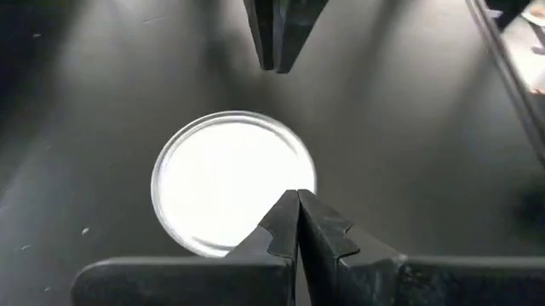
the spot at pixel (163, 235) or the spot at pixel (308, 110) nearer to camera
The spot at pixel (163, 235).
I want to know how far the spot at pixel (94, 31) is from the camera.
23 centimeters.
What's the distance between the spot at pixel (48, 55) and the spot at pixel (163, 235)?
18 centimeters.
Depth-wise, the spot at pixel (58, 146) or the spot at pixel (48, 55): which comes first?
The spot at pixel (58, 146).
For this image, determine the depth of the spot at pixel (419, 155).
21 centimeters.
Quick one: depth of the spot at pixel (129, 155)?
18 centimeters.
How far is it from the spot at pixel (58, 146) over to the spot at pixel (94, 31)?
11 centimeters.
